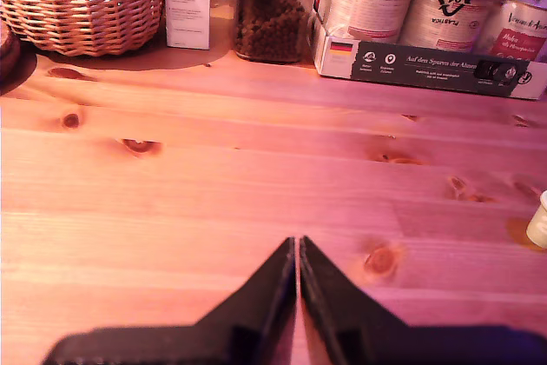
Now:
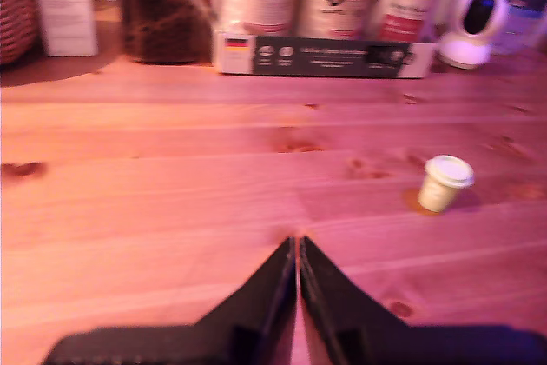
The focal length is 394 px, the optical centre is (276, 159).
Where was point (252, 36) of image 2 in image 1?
[356, 41]
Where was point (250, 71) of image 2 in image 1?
[351, 76]
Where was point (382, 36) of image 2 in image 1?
[497, 52]
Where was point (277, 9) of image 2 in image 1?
[386, 16]
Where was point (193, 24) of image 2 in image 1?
[300, 26]
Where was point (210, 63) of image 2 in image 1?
[313, 65]
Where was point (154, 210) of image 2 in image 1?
[251, 201]
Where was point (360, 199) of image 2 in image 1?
[459, 221]
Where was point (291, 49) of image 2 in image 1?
[396, 57]
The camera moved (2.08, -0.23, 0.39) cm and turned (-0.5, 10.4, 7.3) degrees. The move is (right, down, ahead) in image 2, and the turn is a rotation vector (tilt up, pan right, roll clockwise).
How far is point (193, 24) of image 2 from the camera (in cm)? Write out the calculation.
Same point in image 1: (300, 26)
Lens distortion: small
Corrected for the turn = (300, 26) rotated by (0.5, -10.4, -7.3) degrees = (211, 23)
Disparity in x = 211 - 193 = 18 px
Pixels from centre = 211 - 276 = -65 px
Depth = (focal length * move right - pixels from centre * move ahead) / disparity = (394 * 2.08 - (-65) * 0.39) / 18 = (819.52 - (-25.35)) / 18 = 844.87 / 18 = 46.9 cm
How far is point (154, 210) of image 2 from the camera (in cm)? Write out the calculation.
Same point in image 1: (251, 201)
Lens distortion: small
Corrected for the turn = (251, 201) rotated by (0.5, -10.4, -7.3) degrees = (183, 206)
Disparity in x = 183 - 154 = 29 px
Pixels from centre = 183 - 276 = -93 px
Depth = (focal length * move right - pixels from centre * move ahead) / disparity = (394 * 2.08 - (-93) * 0.39) / 29 = (819.52 - (-36.27)) / 29 = 855.79 / 29 = 29.5 cm
